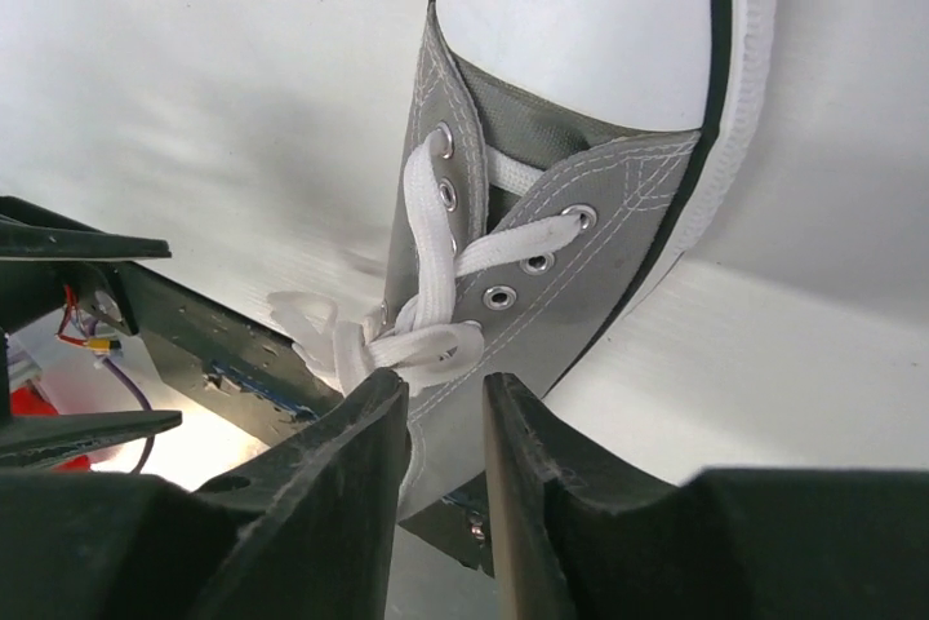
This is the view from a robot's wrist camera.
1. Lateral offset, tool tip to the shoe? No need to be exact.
Right: 28 millimeters.
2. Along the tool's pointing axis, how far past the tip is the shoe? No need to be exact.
26 millimeters.
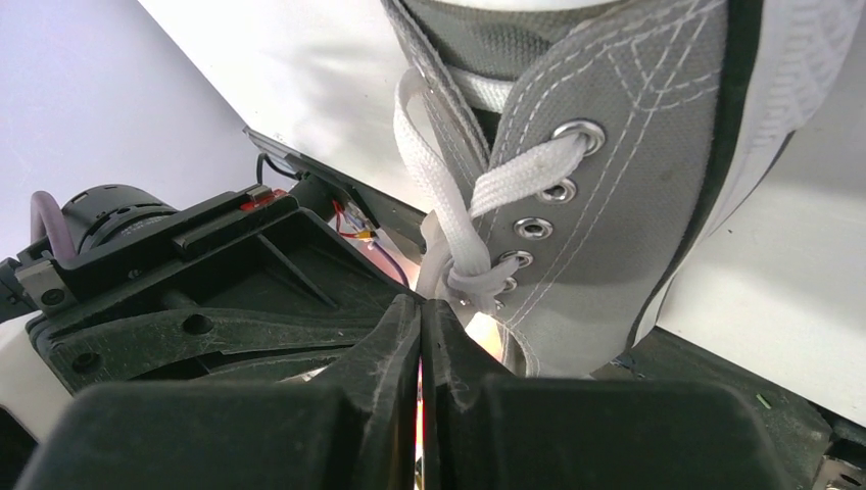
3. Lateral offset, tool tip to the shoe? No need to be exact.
Right: 34 millimeters.
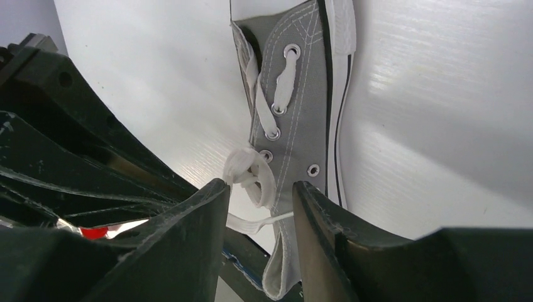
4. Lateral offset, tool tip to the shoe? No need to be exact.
Right: 18 millimeters.
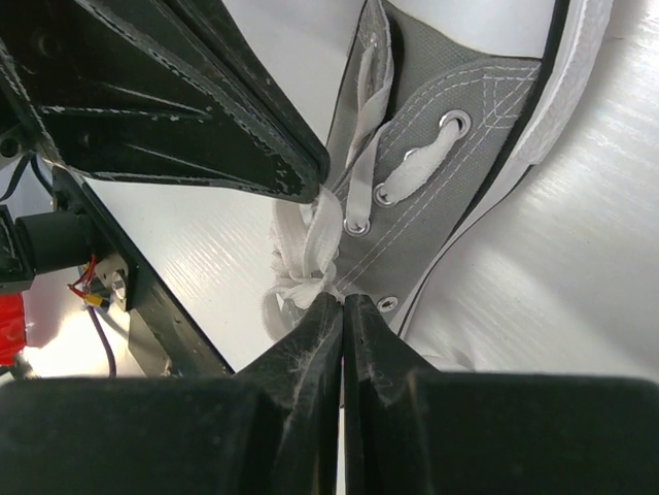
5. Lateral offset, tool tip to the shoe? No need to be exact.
Right: 39 millimeters.
